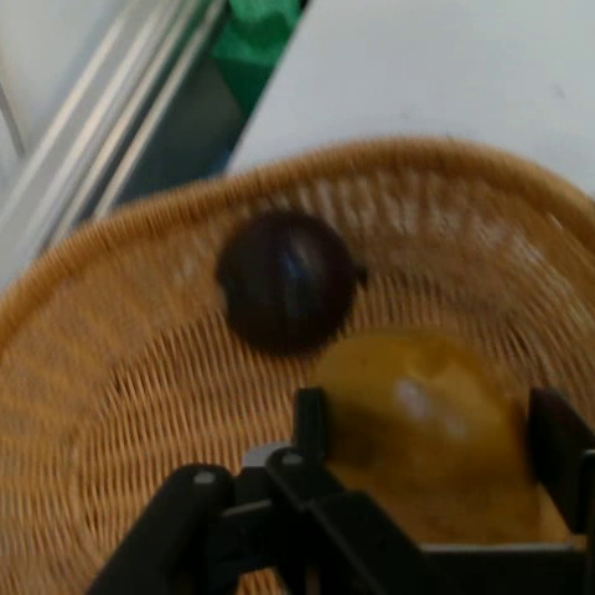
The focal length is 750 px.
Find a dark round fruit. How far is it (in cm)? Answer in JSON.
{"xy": [285, 280], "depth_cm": 36.4}
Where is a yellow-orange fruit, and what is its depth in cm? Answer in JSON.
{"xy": [430, 415], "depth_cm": 16.7}
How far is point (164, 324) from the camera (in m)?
0.447
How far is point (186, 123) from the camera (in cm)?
72.6
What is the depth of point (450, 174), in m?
0.380
